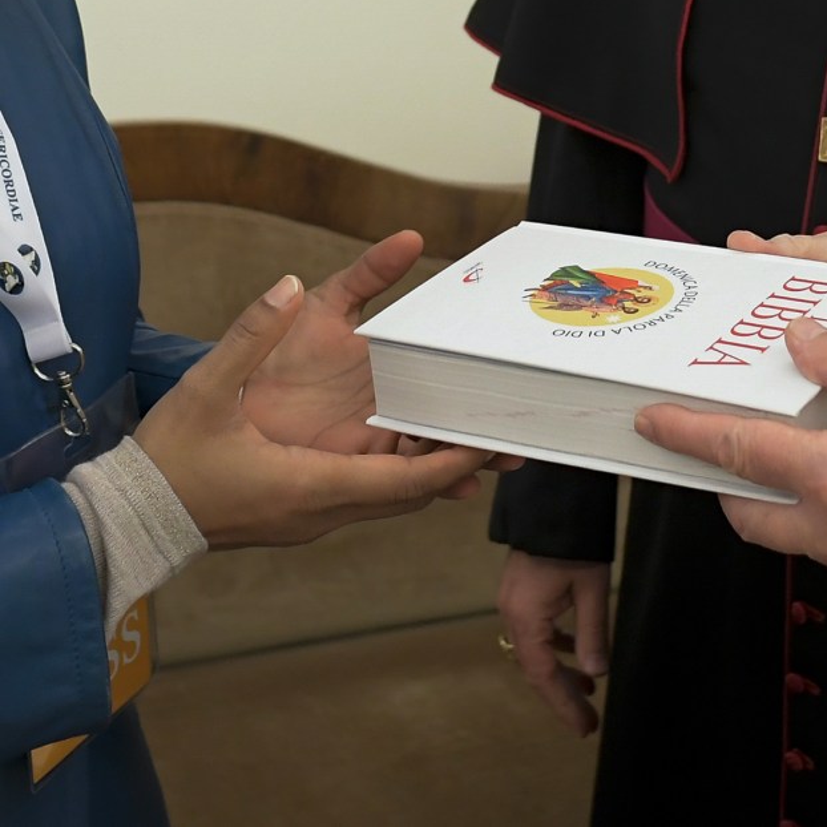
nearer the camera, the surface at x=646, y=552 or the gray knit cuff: gray knit cuff
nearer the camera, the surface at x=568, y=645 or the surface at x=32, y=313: surface at x=32, y=313
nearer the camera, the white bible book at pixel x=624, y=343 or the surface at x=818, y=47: white bible book at pixel x=624, y=343
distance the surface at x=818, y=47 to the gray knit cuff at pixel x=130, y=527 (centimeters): 47.4
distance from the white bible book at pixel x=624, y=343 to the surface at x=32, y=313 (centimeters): 26.2
